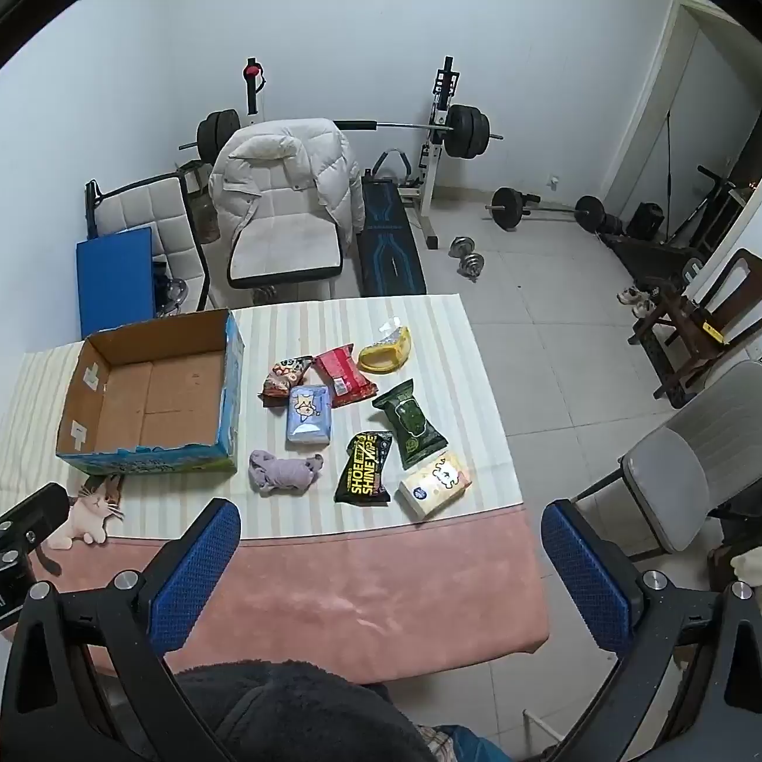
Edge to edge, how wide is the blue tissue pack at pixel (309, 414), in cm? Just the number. 7
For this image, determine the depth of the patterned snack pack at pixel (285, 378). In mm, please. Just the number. 587
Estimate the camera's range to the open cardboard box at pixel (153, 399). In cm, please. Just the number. 58
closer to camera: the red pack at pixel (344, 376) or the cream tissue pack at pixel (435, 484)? cream tissue pack
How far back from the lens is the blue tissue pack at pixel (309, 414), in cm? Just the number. 57
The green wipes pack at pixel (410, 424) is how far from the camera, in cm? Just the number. 57
